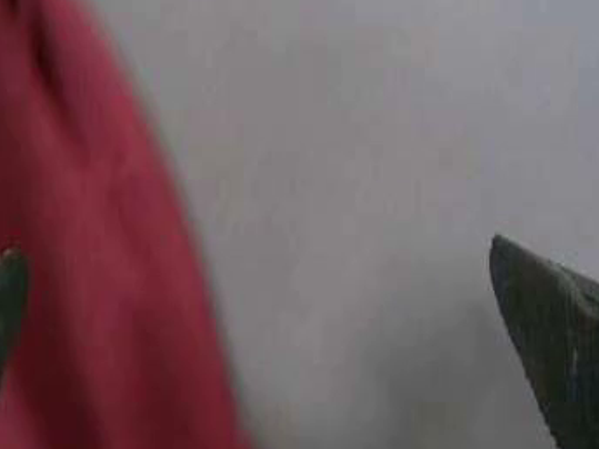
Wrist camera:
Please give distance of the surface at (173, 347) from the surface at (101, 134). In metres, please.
About 0.059 m
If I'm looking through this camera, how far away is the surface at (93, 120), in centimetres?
About 18.7 cm
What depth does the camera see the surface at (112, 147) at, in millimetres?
About 187 mm
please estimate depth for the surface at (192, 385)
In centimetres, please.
About 18.1 cm
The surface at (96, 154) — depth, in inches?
About 7.3 in
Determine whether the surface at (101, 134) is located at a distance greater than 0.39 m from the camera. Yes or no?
No
